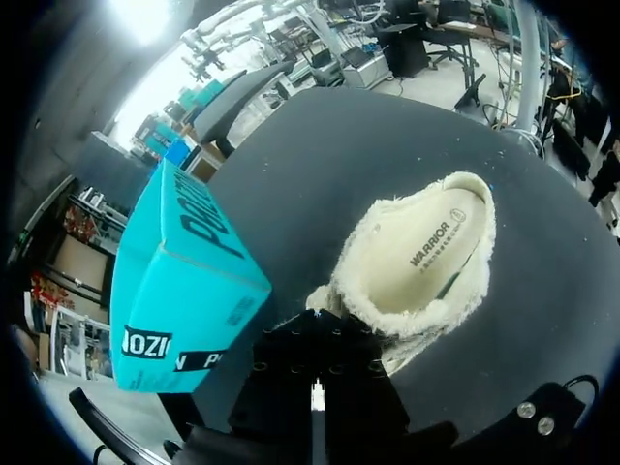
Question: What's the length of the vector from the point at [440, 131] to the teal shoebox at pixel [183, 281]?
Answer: roughly 37.0 cm

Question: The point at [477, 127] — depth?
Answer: Its depth is about 20.2 cm.

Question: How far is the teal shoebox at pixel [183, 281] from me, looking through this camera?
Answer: Around 15.6 cm.

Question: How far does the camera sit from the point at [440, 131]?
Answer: 23.0 cm or so.

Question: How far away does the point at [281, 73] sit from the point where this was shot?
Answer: 85.0 cm from the camera.

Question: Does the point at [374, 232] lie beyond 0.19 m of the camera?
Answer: No.

